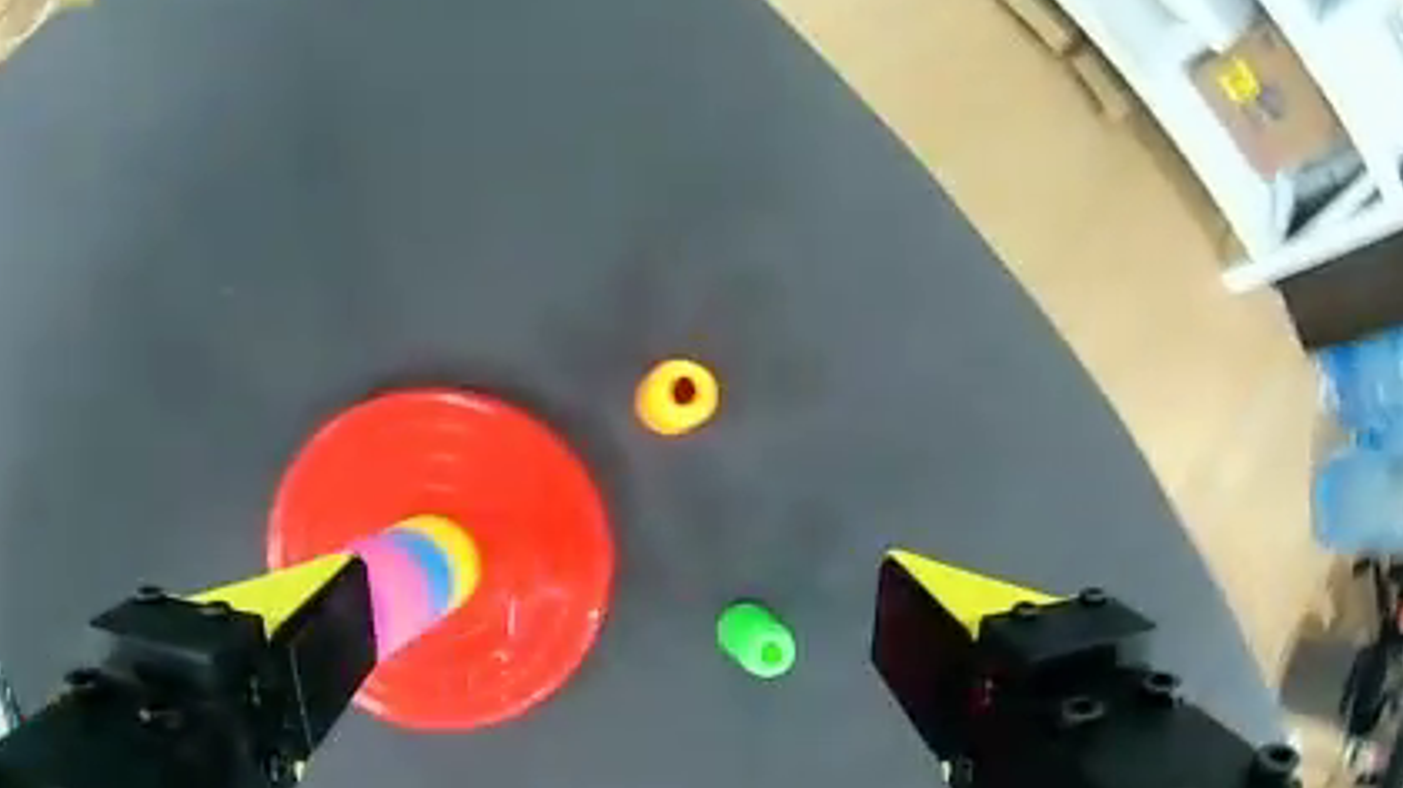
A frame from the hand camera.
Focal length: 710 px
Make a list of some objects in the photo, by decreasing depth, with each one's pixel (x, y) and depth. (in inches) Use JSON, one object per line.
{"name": "orange ring", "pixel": [679, 395], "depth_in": 12.5}
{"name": "red plate", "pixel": [536, 519], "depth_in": 12.5}
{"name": "green cylinder", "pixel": [749, 632], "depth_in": 11.7}

